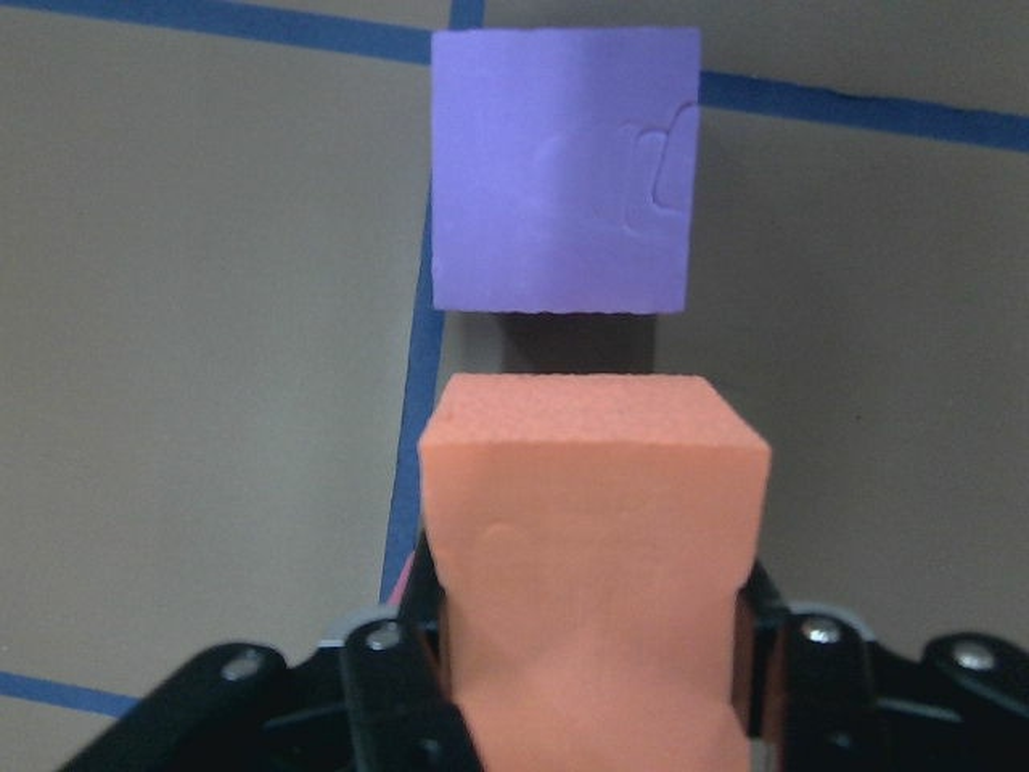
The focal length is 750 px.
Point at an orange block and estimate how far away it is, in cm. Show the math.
Pixel: (590, 502)
Edges: (438, 573), (746, 573)
Size in pixels = 746 − 438 = 308 px
True size ≈ 5.2 cm
Distance = focal length × true size ÷ size in pixels = 750 × 5.2 ÷ 308 = 12.7 cm
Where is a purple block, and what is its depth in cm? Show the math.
Pixel: (566, 127)
Edges: (433, 170), (693, 170)
Size in pixels = 693 − 433 = 260 px
True size ≈ 5.7 cm
Distance = focal length × true size ÷ size in pixels = 750 × 5.7 ÷ 260 = 16.4 cm
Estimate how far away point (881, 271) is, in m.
0.223
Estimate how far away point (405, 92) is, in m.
0.222
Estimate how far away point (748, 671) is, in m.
0.125
